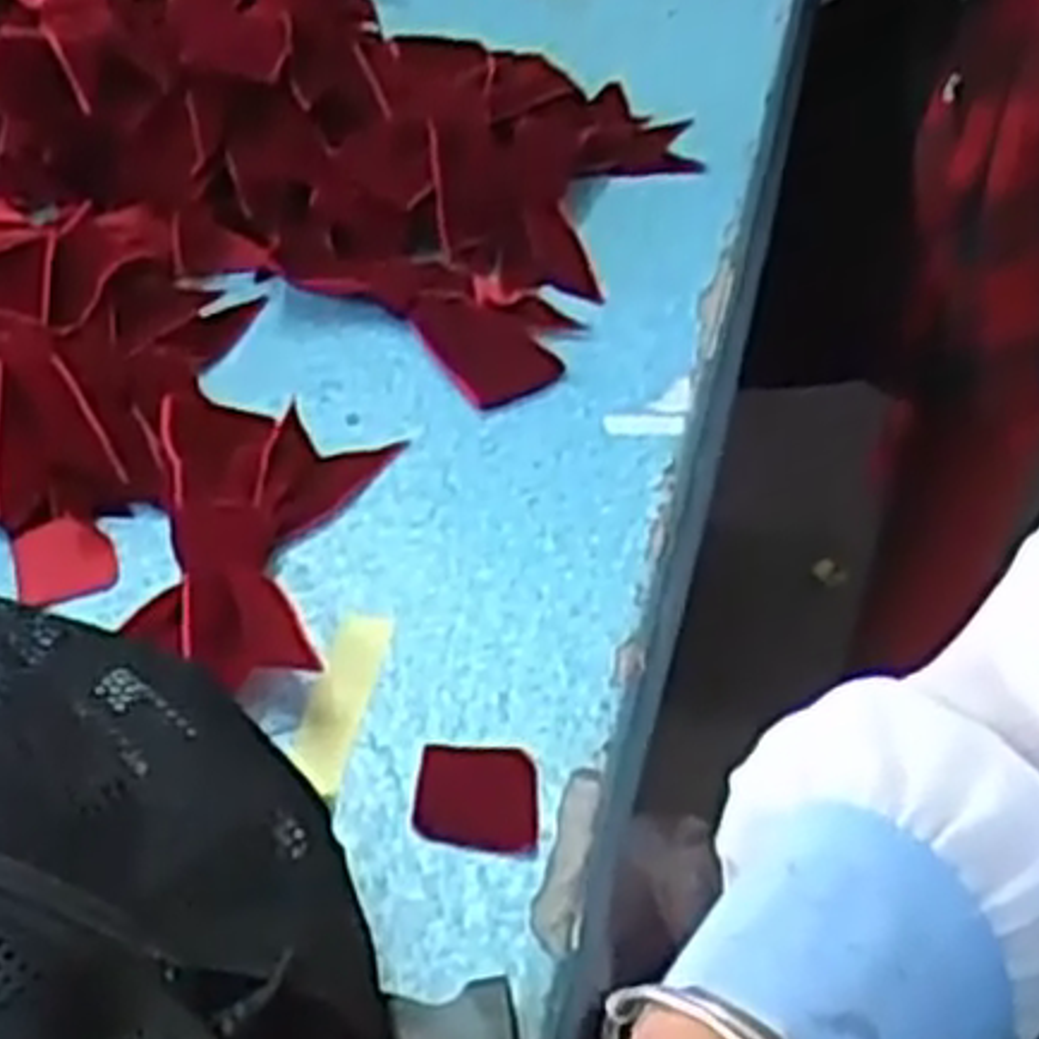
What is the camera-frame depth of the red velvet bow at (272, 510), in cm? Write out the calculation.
Opposite edges: (295, 407), (203, 667)
Physical span parallel to the image plane ≈ 9.0 cm
Span in pixels = √((295 − 203)² + (667 − 407)²) = 276 px
Focal length ≈ 1610 px
Depth = focal length × physical span ÷ span in pixels = 1610 × 9.0 ÷ 276 = 52.5 cm
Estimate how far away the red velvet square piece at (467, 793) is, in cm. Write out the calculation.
Opposite edges: (413, 802), (538, 801)
Physical span parallel to the image plane ≈ 3.5 cm
Span in pixels = √((538 − 413)² + (802 − 801)²) = 125 px
Depth = focal length × physical span ÷ span in pixels = 1610 × 3.5 ÷ 125 = 45.1 cm
